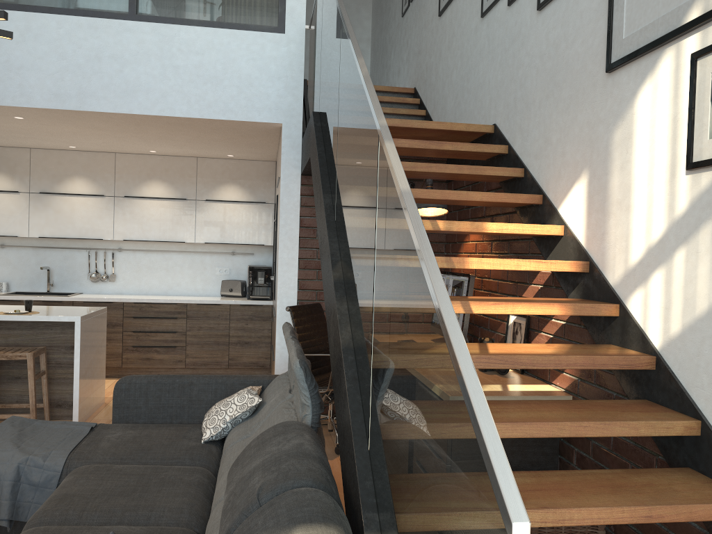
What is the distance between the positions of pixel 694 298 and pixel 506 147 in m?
1.87

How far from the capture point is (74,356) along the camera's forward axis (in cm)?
488

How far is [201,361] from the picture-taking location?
6588 millimetres

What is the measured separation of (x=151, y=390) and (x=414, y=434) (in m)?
2.58

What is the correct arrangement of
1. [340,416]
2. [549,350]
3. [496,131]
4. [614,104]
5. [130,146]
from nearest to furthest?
[340,416] → [549,350] → [614,104] → [496,131] → [130,146]

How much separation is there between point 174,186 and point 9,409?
9.42 feet

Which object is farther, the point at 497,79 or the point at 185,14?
the point at 185,14

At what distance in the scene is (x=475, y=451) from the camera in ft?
3.02

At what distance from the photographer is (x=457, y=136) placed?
165 inches

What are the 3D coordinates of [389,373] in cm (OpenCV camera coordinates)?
(8, 27, 155)

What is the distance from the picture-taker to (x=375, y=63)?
865 cm

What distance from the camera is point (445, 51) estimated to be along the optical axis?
523 centimetres

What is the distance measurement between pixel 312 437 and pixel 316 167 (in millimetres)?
1728

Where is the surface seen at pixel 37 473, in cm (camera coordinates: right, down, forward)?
(-144, 93, 278)

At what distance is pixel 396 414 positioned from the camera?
1.46m

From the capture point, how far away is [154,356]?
256 inches

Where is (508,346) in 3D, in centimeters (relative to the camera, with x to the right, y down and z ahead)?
(61, 32, 245)

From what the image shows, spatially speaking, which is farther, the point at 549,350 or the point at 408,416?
the point at 549,350

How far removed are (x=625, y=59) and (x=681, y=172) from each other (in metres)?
0.62

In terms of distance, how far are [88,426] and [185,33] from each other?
3.03m

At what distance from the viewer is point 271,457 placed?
6.37 ft

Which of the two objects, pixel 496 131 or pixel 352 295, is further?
pixel 496 131

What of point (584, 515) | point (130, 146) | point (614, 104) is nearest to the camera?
point (584, 515)
